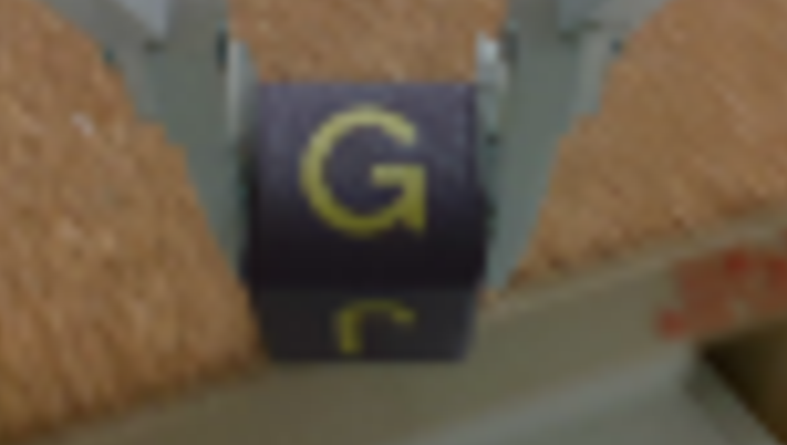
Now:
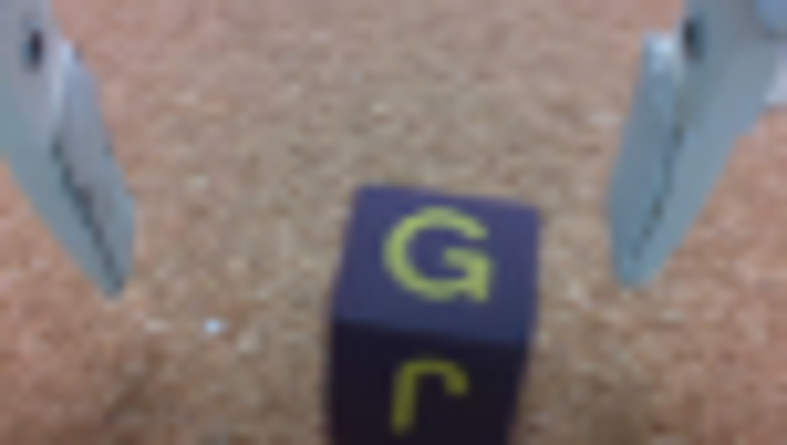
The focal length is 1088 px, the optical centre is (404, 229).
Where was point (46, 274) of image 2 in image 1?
out of view
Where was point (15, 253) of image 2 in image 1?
out of view
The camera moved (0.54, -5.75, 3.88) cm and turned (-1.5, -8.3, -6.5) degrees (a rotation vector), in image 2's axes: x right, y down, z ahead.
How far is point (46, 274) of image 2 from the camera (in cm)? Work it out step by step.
Match in image 1: out of view, so can't triangulate
Estimated depth ≈ 22.5 cm
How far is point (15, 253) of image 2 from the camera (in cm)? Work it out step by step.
Match in image 1: out of view, so can't triangulate
Estimated depth ≈ 22.9 cm
